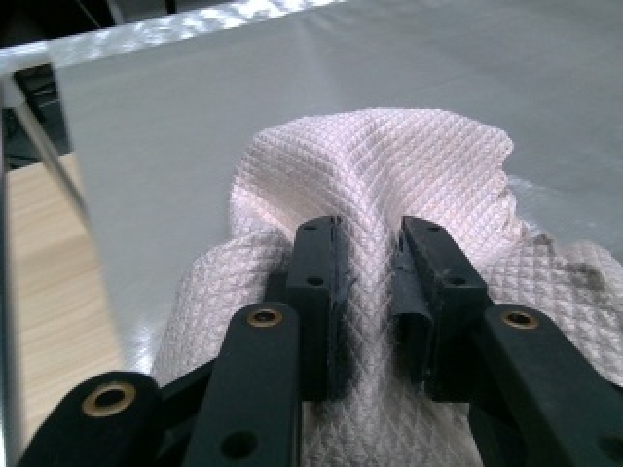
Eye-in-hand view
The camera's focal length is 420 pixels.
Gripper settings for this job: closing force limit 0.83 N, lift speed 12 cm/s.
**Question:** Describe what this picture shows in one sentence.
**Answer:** A black two-fingered gripper is closed around a bunched, pale quilted cloth over a grey surface, with a strip of light wood visible at the left.

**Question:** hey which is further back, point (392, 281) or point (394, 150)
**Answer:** Point (394, 150)

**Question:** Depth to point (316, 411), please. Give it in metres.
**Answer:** About 0.083 m

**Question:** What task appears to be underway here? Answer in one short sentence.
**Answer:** The gripper seems to be picking up or moving a cloth.

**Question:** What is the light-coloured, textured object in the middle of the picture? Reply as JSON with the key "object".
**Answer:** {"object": "cloth"}

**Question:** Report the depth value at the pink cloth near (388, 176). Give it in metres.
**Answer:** About 0.127 m

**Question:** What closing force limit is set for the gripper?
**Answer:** 0.83 N

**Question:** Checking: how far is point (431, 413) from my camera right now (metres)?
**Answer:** About 0.084 m

